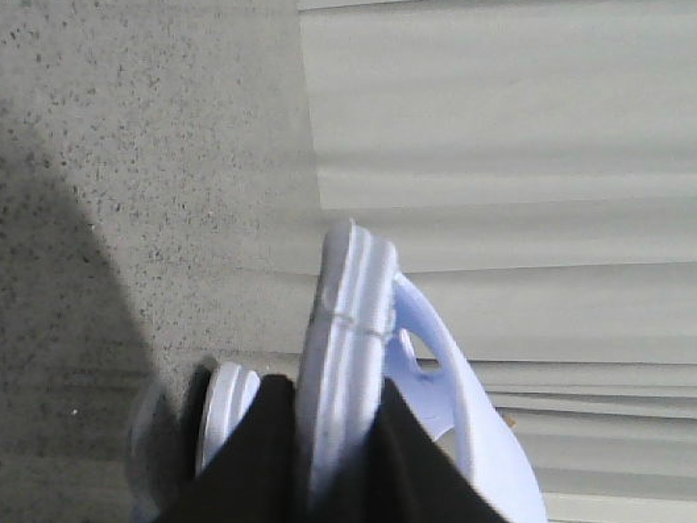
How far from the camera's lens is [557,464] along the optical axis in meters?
1.252

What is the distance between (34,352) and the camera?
7.71 inches

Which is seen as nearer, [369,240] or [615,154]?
[369,240]

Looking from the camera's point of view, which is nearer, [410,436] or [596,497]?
[410,436]

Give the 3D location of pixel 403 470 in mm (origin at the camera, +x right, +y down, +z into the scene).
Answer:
(7, 26, 83)

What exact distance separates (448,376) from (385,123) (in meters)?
0.558

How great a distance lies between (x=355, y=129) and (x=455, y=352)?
55.6cm

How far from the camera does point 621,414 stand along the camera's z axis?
1.114 metres

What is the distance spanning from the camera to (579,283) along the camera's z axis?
2.885 ft

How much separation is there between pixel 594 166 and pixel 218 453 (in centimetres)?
71.8

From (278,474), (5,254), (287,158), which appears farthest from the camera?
(287,158)

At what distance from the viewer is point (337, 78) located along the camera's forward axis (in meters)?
0.654

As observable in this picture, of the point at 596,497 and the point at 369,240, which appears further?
the point at 596,497

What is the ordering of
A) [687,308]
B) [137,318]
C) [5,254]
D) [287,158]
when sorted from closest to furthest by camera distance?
[5,254]
[137,318]
[287,158]
[687,308]

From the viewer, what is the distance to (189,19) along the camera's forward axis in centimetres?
31.8

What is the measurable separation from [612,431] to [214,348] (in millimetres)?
975

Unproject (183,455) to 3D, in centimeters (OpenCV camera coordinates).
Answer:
(-8.3, 9.8, 33.0)

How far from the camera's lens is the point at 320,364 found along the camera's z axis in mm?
97

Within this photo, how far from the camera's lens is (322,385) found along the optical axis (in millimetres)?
96

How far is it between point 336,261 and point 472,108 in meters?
0.616

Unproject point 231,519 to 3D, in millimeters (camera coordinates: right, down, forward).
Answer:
(-13, 28, 72)

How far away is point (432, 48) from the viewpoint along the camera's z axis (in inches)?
24.47

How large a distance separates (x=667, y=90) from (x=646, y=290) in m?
0.313
